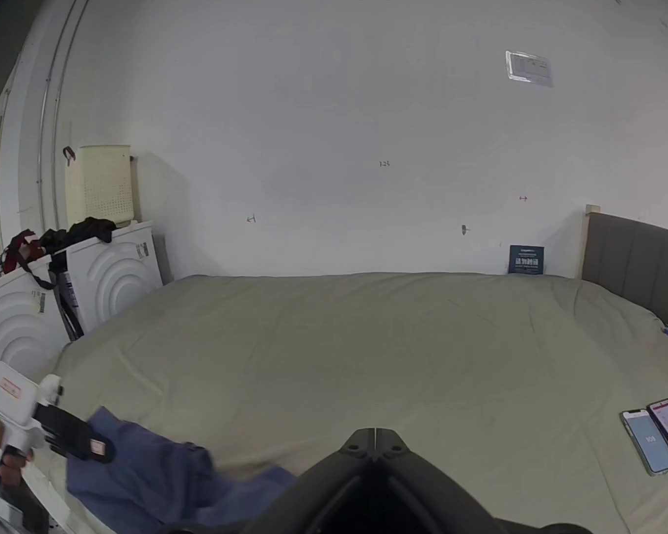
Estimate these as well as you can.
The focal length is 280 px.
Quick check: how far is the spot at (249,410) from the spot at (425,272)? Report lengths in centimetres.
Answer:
88.9 centimetres.
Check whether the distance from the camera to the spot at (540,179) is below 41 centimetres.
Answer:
No.
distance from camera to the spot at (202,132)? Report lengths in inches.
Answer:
49.6 inches.
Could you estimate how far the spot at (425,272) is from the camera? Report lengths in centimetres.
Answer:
109.9 centimetres.
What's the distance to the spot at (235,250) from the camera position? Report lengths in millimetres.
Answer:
1371 millimetres.
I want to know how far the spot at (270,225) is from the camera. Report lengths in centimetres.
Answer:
129.4 centimetres.
